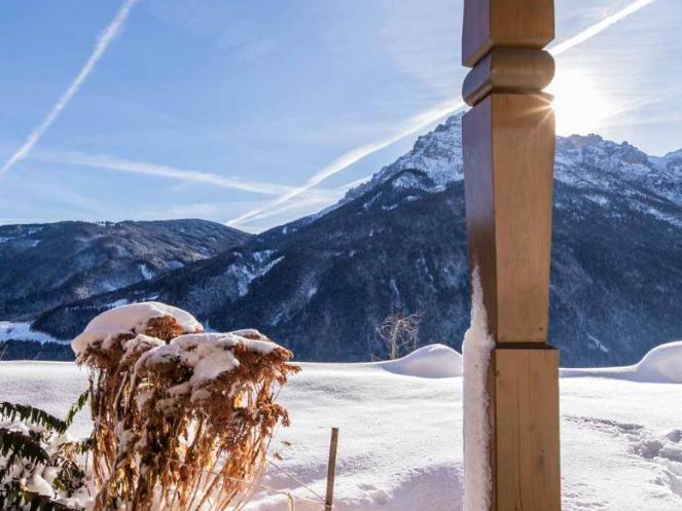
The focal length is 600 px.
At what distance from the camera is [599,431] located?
3.97 meters

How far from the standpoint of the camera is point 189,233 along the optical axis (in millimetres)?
72747

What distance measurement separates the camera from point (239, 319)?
41.5m

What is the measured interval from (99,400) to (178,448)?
454 millimetres

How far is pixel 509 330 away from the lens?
178 cm

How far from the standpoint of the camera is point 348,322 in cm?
4084

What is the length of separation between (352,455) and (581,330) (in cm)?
4287

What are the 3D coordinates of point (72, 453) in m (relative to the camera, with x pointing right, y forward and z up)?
(-1.26, 2.72, -0.93)

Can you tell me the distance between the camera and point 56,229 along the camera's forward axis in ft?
211

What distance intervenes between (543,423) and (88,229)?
68141mm

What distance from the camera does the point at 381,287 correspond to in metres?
43.7

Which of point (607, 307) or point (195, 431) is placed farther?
point (607, 307)

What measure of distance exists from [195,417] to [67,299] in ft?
160

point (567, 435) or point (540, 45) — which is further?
point (567, 435)

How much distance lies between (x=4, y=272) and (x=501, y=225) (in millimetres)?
63484

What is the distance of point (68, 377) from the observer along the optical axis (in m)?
4.55

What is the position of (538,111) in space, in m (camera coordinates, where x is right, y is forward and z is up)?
(0.58, 1.82, 0.42)

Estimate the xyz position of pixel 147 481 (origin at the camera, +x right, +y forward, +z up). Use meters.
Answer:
(-0.73, 2.21, -0.86)

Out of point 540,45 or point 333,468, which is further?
point 333,468

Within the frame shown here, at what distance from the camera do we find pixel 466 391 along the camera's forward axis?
187cm

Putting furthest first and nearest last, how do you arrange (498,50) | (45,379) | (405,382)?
(405,382) > (45,379) > (498,50)

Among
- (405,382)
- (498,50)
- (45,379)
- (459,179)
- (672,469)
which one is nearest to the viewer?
(498,50)

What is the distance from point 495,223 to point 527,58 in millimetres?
492
